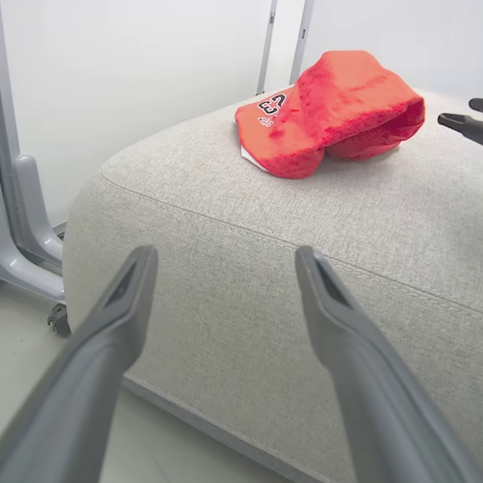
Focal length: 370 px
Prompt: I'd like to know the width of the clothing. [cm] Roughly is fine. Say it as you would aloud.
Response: Nine centimetres

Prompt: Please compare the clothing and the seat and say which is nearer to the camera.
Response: The seat

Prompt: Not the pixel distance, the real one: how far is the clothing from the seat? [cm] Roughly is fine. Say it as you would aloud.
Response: Sixteen centimetres

